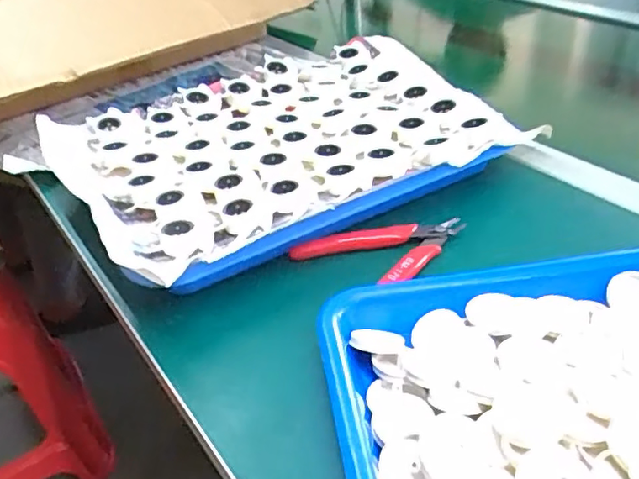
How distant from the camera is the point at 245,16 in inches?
23.82

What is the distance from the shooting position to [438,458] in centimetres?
25.5

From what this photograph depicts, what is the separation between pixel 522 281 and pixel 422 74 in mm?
280

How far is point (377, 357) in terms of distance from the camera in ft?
1.02

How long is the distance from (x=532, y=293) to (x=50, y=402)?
845 millimetres

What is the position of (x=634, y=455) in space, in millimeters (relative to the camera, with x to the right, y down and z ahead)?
(132, 91, 237)

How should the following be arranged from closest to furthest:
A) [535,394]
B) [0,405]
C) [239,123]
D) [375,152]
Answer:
1. [535,394]
2. [375,152]
3. [239,123]
4. [0,405]

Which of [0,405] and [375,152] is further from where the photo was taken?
[0,405]

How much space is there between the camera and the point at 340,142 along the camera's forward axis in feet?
1.54

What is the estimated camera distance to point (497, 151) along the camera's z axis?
44.9 cm

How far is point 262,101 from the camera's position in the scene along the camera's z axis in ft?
1.77

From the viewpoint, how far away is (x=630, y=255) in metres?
0.36

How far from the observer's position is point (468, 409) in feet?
0.90

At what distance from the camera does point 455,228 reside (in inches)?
16.40

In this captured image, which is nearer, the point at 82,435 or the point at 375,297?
the point at 375,297

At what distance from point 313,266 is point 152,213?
0.406ft

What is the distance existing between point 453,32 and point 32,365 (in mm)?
1218

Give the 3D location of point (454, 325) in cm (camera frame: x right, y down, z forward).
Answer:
(7.7, 4.9, 32.3)

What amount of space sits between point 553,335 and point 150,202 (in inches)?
11.28

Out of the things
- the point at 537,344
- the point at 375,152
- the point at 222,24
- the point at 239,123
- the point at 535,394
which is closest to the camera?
the point at 535,394

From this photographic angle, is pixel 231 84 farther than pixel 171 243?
Yes

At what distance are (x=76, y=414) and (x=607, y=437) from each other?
0.92 m

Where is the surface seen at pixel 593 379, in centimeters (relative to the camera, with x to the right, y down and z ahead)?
(13.3, 6.8, 27.6)
